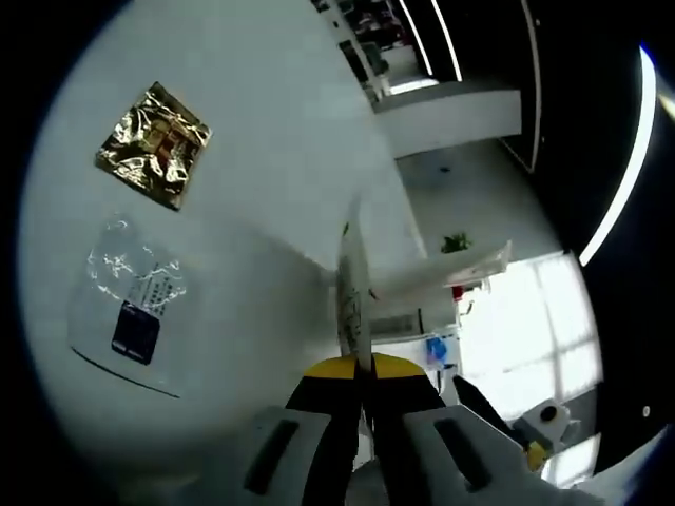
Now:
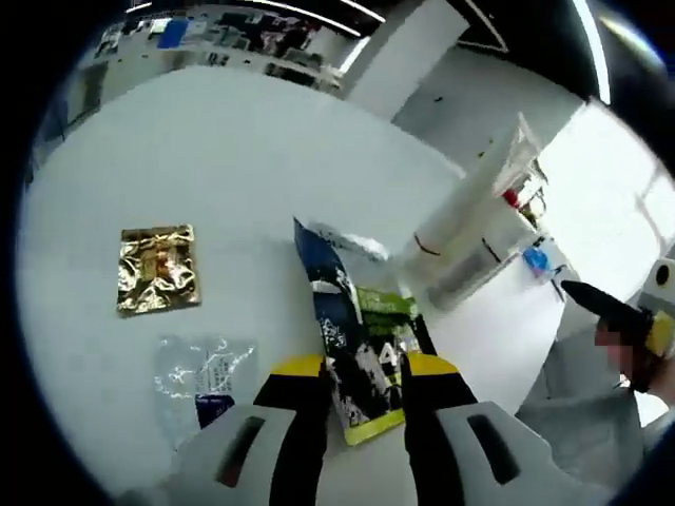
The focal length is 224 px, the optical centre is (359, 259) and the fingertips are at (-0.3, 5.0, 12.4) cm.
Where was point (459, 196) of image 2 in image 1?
[418, 268]
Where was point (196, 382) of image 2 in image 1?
[131, 286]
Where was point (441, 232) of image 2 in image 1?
[391, 285]
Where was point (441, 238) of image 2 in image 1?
[388, 289]
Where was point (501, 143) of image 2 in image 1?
[477, 251]
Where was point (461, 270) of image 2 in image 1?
[388, 322]
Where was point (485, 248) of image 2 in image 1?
[417, 317]
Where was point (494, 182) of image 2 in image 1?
[451, 275]
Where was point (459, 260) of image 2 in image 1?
[391, 314]
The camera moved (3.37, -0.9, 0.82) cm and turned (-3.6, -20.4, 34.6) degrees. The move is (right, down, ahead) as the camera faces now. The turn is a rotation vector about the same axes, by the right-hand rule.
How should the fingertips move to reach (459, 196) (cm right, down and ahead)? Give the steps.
In image 1: (418, 268)
Lens distortion: too large to triangulate
Estimated depth ≈ 17.0 cm
Right of the camera ≈ 8.4 cm
Down from the camera ≈ -5.3 cm
From the fingertips = (right, down, depth) − fingertips = (8.4, -5.3, 17.0) − (-0.3, 5.0, 12.4) = (8.7, -10.3, 4.6) cm
Between the fingers? no
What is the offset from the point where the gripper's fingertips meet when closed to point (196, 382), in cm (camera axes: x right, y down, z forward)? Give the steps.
In image 1: (131, 286)
Lens distortion: too large to triangulate
Estimated depth ≈ 7.9 cm
Right of the camera ≈ -8.5 cm
Down from the camera ≈ 6.4 cm
From the fingertips = (right, down, depth) − fingertips = (-8.5, 6.4, 7.9) − (-0.3, 5.0, 12.4) = (-8.2, 1.4, -4.5) cm
Between the fingers? no
